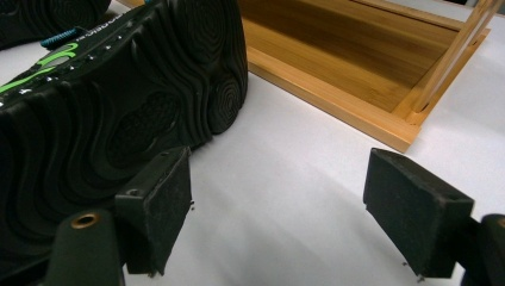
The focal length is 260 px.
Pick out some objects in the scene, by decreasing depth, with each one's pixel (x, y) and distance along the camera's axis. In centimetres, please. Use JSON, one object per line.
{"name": "wooden shoe rack", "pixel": [380, 68], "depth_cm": 22.6}
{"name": "black shoe", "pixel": [78, 125], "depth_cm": 9.3}

